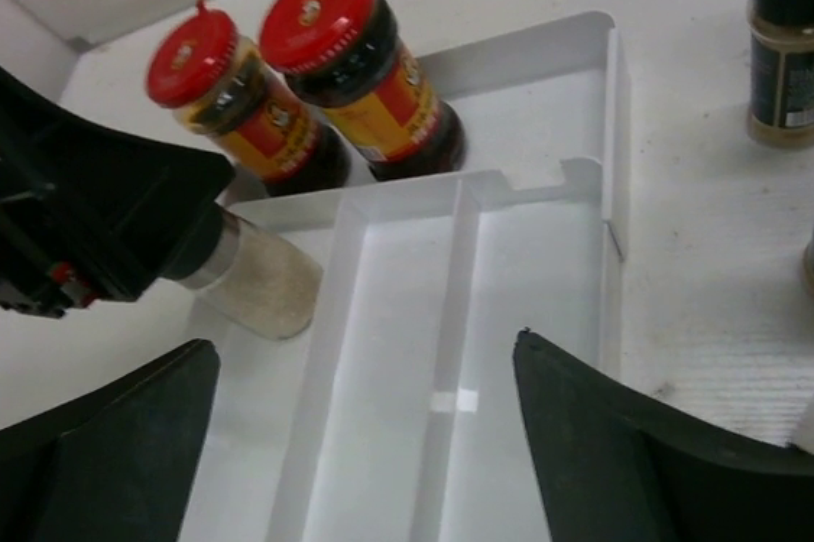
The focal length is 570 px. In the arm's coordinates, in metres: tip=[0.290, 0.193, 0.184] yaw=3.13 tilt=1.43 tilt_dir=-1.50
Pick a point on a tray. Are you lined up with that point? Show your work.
Tray: pixel (366, 487)
Where the gripper would land if it went straight down: (542, 465)
Gap right in the image ≈ -0.096 m
Gap up in the image ≈ 0.000 m
Image right, in the arm's axes = (cos(yaw), sin(yaw)) = (cos(3.13), sin(3.13)) = (-1.000, 0.012)
Image up, in the arm's axes = (-sin(yaw), cos(yaw)) = (-0.012, -1.000)
Move = gap right · image right + gap up · image up = -0.096 · (-1.000, 0.012) + 0.000 · (-0.012, -1.000) = (0.096, -0.001) m
Goal = tip + move = (0.290, 0.193) + (0.096, -0.001) = (0.386, 0.192) m
Distance to move = √(0.096² + (-0.001)²) = 0.096 m
Lined up (within 0.02 m)? 0.096 ≥ 0.02, so no
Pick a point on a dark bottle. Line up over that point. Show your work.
Dark bottle: pixel (330, 35)
Where the gripper would land if it went straight down: (542, 465)
Gap right in the image ≈ -0.030 m
Gap up in the image ≈ 0.171 m
Image right, in the arm's axes = (cos(yaw), sin(yaw)) = (cos(3.13), sin(3.13)) = (-1.000, 0.012)
Image up, in the arm's axes = (-sin(yaw), cos(yaw)) = (-0.012, -1.000)
Move = gap right · image right + gap up · image up = -0.030 · (-1.000, 0.012) + 0.171 · (-0.012, -1.000) = (0.028, -0.171) m
Goal = tip + move = (0.290, 0.193) + (0.028, -0.171) = (0.318, 0.022) m
Distance to move = √(0.028² + (-0.171)²) = 0.173 m
Lined up already (within 0.02 m)? 0.173 ≥ 0.02, so no
